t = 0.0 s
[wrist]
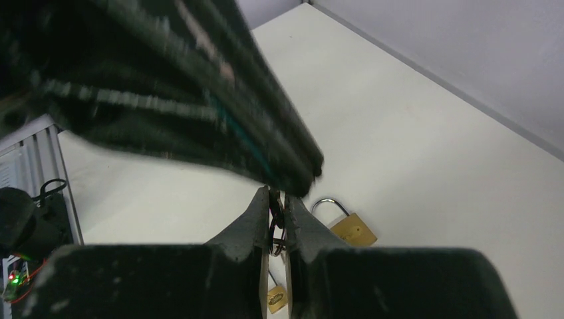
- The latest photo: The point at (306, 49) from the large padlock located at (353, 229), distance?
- 44.6 centimeters.
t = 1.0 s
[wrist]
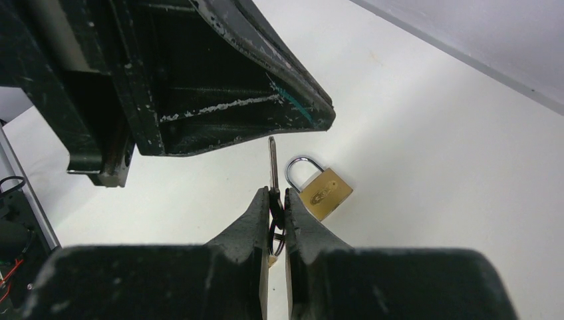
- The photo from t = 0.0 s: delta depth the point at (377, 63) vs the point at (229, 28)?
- 54.5 centimeters.
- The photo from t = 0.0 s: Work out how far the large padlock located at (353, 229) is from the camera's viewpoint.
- 41.6 centimeters.
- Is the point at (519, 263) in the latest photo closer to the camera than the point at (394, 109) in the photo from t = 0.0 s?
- Yep.
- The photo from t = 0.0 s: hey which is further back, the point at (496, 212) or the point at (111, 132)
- The point at (496, 212).
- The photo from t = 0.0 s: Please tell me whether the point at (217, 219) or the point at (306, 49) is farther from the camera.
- The point at (306, 49).
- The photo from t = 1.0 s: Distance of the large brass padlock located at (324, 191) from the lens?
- 41.8 centimeters.
